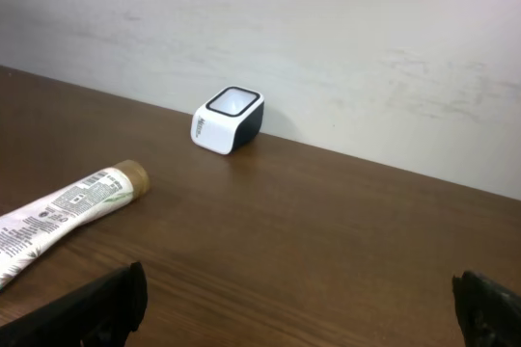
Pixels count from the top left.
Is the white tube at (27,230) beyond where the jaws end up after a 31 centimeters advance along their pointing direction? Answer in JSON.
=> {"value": false}
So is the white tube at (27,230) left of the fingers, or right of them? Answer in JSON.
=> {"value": "left"}
